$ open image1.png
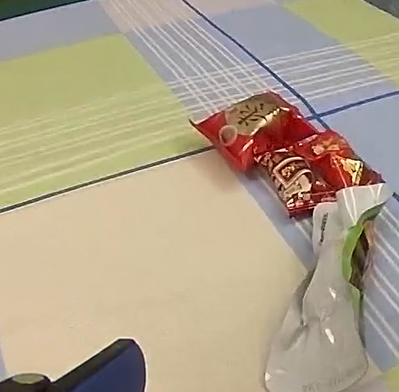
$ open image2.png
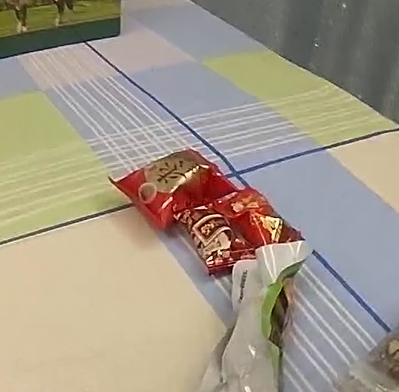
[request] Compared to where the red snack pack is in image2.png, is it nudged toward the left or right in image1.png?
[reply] Right
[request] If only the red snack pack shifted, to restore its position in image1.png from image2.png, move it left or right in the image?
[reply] Right
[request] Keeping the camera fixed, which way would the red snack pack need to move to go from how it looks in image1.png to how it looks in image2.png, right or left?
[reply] Left
